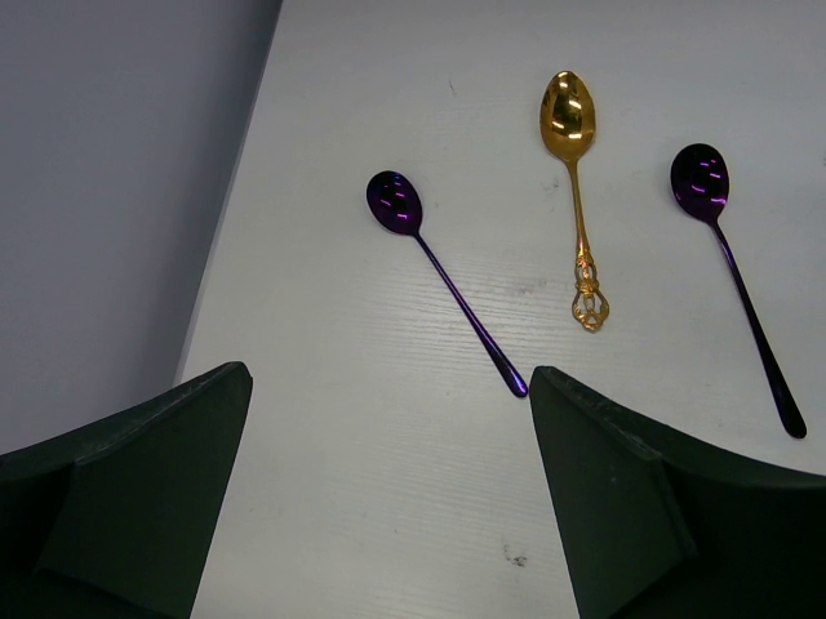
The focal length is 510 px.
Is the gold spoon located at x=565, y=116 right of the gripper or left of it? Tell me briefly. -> I'd say right.
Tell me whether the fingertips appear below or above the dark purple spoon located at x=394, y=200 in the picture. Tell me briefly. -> The fingertips appear below the dark purple spoon located at x=394, y=200 in the picture.
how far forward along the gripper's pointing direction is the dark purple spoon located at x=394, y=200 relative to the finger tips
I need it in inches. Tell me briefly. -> Around 9.5 in forward.
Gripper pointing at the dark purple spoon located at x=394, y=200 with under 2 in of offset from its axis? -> No.
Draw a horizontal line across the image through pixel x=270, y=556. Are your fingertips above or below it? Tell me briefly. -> In the image, the fingertips are above pixel x=270, y=556.
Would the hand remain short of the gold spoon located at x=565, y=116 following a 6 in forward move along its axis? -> Yes.
